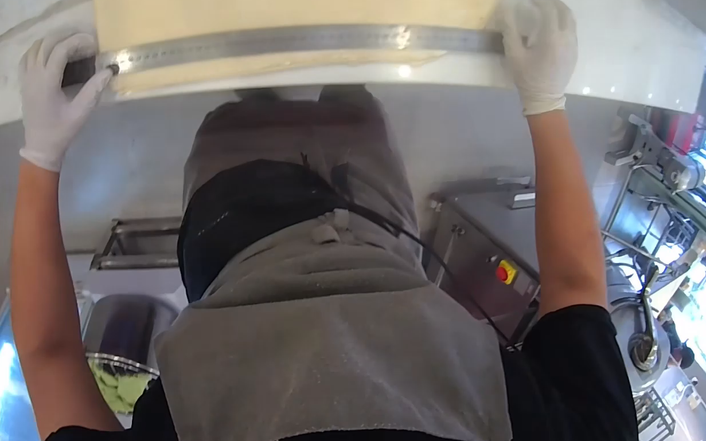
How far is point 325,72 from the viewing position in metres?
0.359

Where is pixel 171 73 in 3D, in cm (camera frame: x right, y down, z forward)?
(-19.6, -15.2, 31.5)

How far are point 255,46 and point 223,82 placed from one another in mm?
53

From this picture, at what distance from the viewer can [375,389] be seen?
0.591 ft

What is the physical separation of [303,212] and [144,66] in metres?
0.241

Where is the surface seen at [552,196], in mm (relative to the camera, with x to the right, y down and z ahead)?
(236, -23, 368)

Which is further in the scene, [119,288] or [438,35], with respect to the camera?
[119,288]

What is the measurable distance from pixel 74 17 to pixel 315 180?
35.5cm

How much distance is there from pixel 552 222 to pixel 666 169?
199.6 centimetres

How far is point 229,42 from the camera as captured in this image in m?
0.312

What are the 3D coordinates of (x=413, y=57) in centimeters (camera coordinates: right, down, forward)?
(6.9, -18.2, 36.2)

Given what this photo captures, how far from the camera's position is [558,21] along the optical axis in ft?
0.990

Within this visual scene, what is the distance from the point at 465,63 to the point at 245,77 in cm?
25.8

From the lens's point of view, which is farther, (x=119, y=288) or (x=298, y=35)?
(x=119, y=288)

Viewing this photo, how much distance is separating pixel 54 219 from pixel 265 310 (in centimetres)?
26.8

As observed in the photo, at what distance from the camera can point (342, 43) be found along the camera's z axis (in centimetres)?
33.8

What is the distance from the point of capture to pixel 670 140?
1.459 m

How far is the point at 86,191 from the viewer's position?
3.766ft

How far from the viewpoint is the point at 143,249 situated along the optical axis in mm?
1411

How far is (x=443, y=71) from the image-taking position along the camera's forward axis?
1.251 ft
